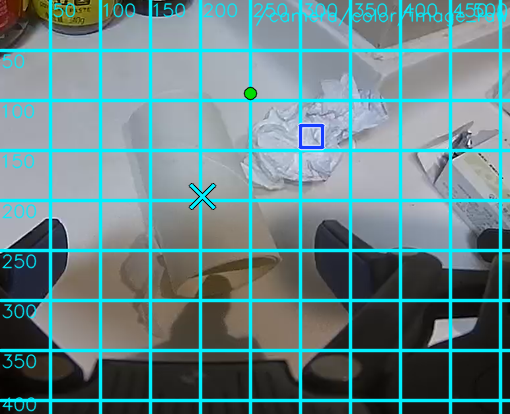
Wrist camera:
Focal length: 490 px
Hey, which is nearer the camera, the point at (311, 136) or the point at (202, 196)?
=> the point at (202, 196)
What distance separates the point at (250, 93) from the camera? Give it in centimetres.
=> That's 31.7 centimeters.
